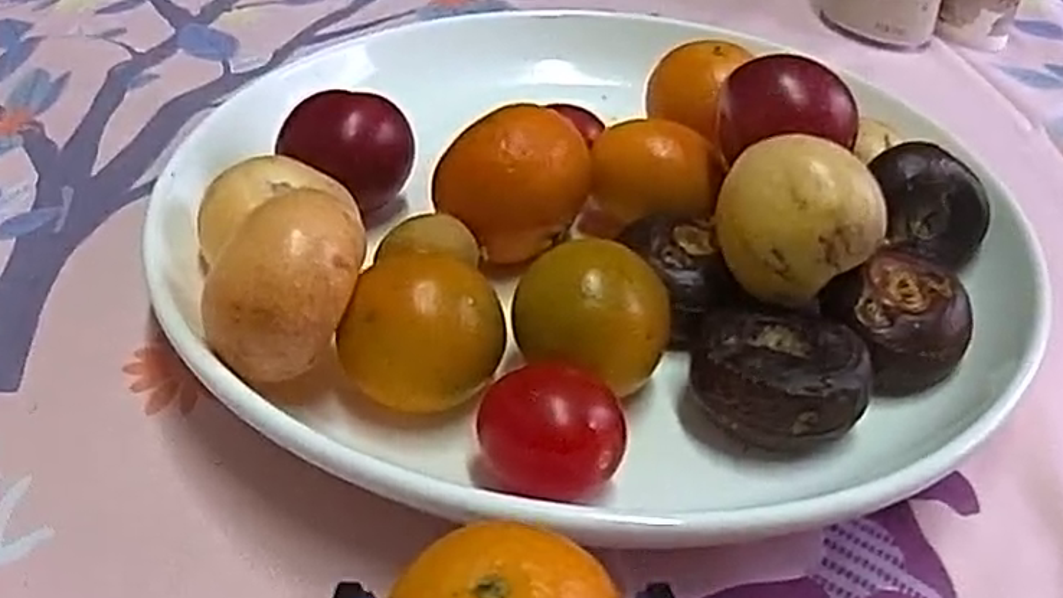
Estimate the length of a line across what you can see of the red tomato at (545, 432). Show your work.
Real size ≈ 3.0 cm
Edge pixels: (474, 432), (625, 432)
Size in the image = 625 - 474 = 151 px
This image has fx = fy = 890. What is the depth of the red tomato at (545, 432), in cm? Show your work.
Distance = focal length * real size / size in the image = 890 * 3.0 / 151 = 17.7 cm
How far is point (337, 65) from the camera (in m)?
0.304
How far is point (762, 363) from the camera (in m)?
0.192
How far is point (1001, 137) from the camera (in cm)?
35.1
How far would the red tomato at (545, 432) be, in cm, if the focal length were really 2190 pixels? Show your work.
Distance = focal length * real size / size in the image = 2190 * 3.0 / 151 = 43.5 cm
